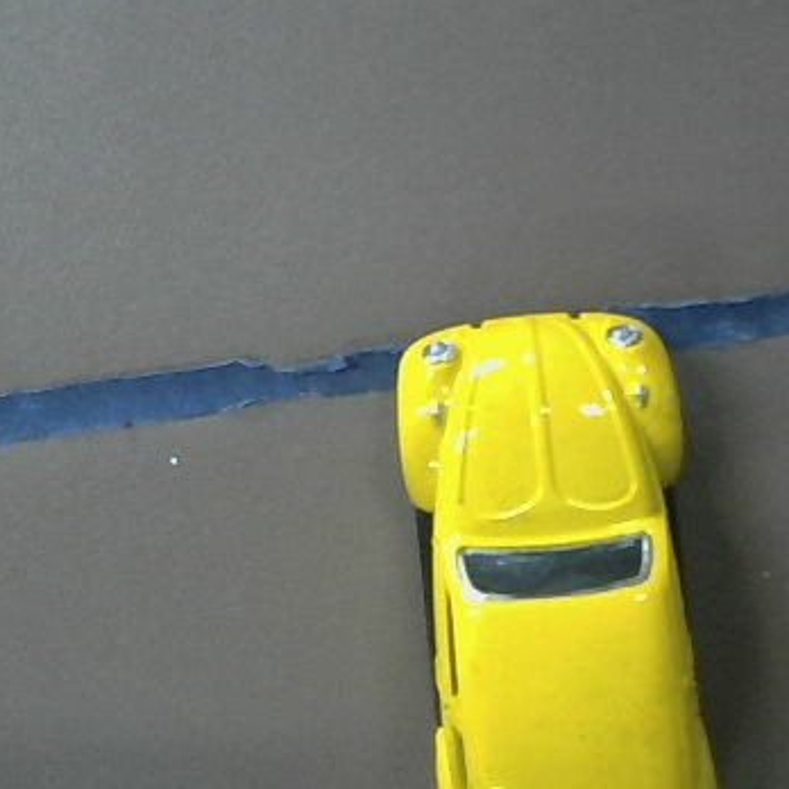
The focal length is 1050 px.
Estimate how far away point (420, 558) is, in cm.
19.1
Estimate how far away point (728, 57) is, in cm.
19.5
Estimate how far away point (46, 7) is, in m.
0.198
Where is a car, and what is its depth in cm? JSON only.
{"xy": [540, 431], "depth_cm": 16.5}
